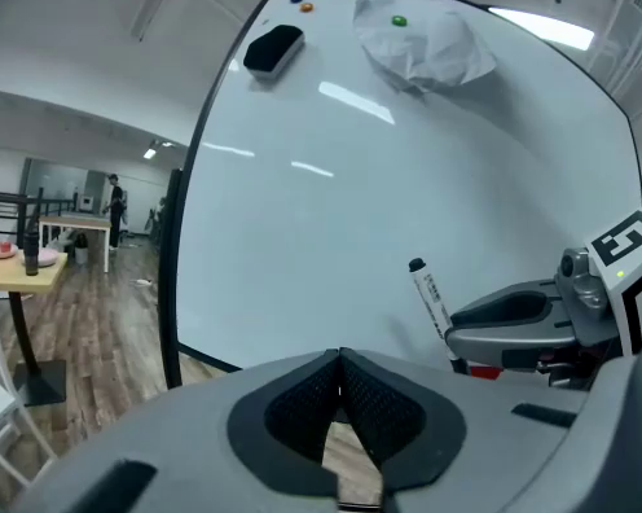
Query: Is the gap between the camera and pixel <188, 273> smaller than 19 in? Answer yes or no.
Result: yes
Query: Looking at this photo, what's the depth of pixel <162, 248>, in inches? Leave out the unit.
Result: 11.6
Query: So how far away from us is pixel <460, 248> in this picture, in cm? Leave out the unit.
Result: 23.2
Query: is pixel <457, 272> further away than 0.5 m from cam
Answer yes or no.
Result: no
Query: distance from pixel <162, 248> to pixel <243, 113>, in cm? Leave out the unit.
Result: 26.6
